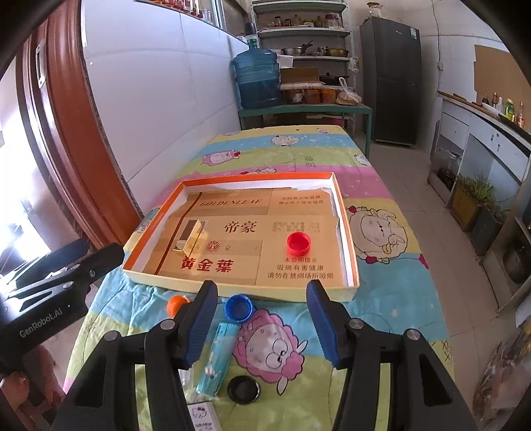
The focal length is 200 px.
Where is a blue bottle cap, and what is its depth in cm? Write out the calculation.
Position in the image: (238, 307)
Opposite edges: (228, 298), (248, 319)
Size in pixels = sqrt((248 - 228)^2 + (319 - 298)^2) = 29 px
True size: about 3.1 cm
Distance from the camera = focal length * true size / size in pixels = 200 * 3.1 / 29 = 21.4 cm
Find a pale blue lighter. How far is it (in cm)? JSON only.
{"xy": [215, 357], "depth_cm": 16.7}
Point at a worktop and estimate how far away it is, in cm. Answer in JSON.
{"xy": [381, 284], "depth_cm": 20.7}
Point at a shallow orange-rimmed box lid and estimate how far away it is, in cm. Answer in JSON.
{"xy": [310, 218], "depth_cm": 29.6}
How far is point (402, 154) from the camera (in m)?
1.605
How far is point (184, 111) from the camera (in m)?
0.530
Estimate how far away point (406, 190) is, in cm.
118.6
